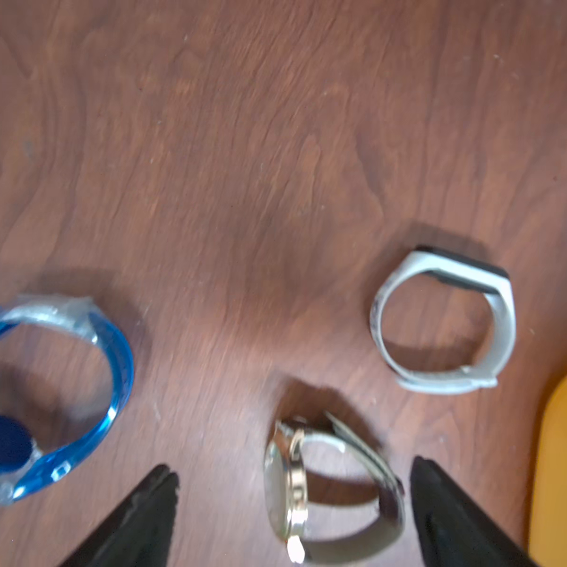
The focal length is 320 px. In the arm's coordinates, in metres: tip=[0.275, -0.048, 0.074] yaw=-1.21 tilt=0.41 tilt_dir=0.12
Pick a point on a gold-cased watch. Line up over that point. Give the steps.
Gold-cased watch: pixel (288, 485)
Spot straight below the gripper: (286, 387)
Gap right in the image ≈ -0.001 m
Gap up in the image ≈ -0.028 m
Image right, in the arm's axes = (cos(yaw), sin(yaw)) = (cos(-1.21), sin(-1.21)) = (0.353, -0.936)
Image up, in the arm's axes = (-sin(yaw), cos(yaw)) = (0.936, 0.353)
Move = gap right · image right + gap up · image up = -0.001 · (0.353, -0.936) + (-0.028) · (0.936, 0.353) = (-0.027, -0.009) m
Target = tip + move = (0.275, -0.048) + (-0.027, -0.009) = (0.248, -0.057) m
Length of the move = √((-0.027)² + (-0.009)²) = 0.028 m
Lined up before the move (within 0.02 m)? 0.028 ≥ 0.02, so no
